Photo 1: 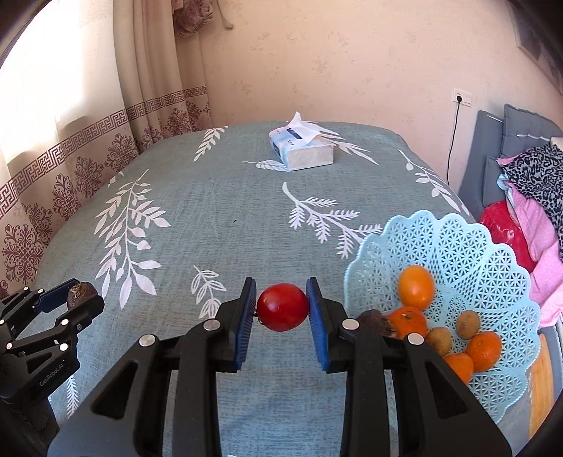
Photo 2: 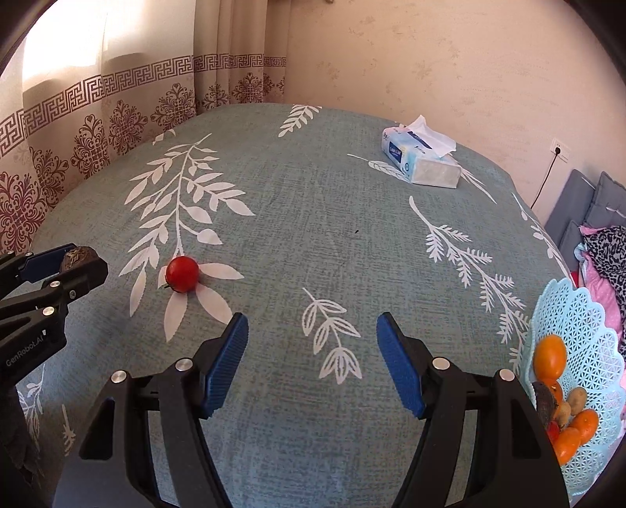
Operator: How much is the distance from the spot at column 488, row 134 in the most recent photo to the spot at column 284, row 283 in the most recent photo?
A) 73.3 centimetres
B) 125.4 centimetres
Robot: B)
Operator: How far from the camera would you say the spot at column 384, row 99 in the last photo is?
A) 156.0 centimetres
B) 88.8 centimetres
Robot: B)
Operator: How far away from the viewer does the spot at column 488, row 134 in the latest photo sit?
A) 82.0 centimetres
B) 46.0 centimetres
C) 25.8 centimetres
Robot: A)
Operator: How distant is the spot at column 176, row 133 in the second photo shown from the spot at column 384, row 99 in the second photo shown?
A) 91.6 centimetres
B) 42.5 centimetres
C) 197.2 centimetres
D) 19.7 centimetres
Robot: A)
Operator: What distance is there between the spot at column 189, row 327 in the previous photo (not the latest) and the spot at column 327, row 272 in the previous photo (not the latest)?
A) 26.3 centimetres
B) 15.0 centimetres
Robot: B)
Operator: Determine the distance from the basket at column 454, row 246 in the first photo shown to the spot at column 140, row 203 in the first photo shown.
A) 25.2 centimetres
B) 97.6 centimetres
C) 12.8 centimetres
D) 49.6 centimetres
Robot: D)
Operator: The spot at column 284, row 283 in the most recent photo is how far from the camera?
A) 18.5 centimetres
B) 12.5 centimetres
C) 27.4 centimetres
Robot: A)
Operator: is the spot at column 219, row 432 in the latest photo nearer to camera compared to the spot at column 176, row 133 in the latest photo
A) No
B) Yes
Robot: B)
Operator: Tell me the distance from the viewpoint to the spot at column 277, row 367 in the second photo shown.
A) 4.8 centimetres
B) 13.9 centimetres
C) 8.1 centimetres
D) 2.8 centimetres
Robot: B)
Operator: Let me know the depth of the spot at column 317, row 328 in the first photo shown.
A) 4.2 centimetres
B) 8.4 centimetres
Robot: B)
